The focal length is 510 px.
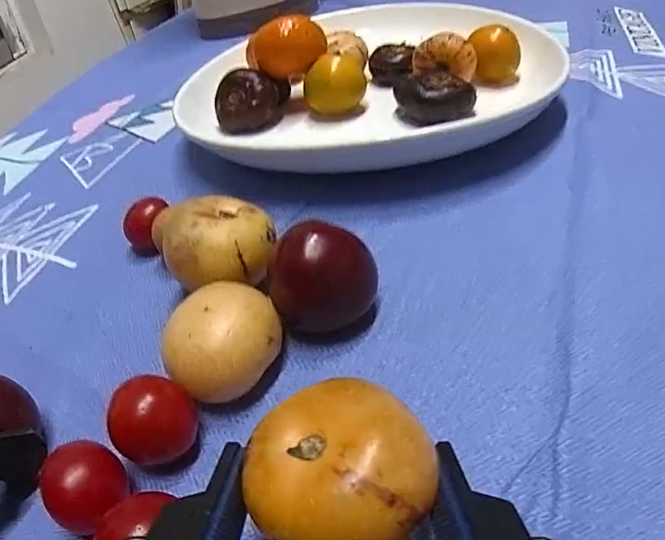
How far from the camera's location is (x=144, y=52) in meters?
0.592

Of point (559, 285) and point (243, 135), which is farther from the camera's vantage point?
point (243, 135)

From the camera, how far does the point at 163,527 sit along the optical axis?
0.082 metres

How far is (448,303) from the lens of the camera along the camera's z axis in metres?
0.188

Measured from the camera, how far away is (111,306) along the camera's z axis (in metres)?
0.226

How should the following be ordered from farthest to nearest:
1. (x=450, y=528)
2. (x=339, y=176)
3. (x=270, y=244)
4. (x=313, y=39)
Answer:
(x=313, y=39)
(x=339, y=176)
(x=270, y=244)
(x=450, y=528)

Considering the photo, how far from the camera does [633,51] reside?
14.41 inches

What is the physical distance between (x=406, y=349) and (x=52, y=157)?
1.266 ft

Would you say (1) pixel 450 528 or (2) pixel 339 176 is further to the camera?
(2) pixel 339 176

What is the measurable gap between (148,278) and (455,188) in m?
0.156

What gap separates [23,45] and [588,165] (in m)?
1.632

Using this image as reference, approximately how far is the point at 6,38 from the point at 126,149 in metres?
1.346

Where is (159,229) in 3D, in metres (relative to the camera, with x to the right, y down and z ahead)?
(-0.080, -0.020, 0.226)

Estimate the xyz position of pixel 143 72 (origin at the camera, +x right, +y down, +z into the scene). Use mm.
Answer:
(-218, -236, 529)

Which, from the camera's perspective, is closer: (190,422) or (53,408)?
(190,422)

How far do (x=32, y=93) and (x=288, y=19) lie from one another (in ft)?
4.401

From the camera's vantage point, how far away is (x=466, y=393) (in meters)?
0.157

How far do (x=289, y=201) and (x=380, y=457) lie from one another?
18.2 cm

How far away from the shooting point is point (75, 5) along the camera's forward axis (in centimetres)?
128.4

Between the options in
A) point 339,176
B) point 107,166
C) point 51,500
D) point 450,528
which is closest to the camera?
point 450,528

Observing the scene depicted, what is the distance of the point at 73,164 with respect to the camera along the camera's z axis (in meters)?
0.372

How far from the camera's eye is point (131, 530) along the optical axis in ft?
0.362

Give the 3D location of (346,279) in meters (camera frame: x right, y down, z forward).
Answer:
(0.005, 0.003, 0.171)
